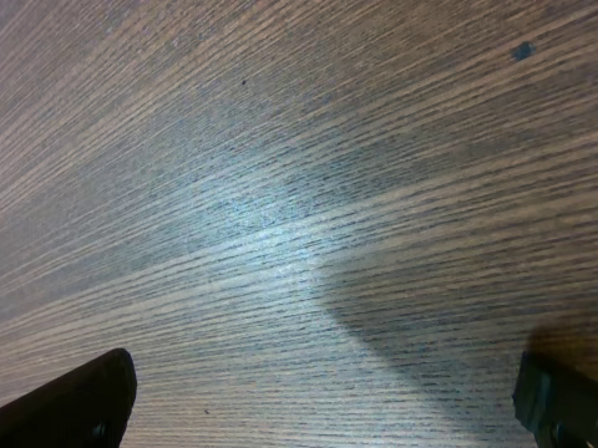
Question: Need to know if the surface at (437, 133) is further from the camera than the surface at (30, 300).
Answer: No.

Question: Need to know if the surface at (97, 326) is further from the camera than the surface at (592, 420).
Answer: Yes.

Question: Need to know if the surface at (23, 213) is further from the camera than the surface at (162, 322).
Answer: Yes.

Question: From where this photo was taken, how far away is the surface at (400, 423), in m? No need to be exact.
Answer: About 0.12 m.

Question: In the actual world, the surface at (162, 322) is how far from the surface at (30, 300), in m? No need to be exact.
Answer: About 0.11 m.

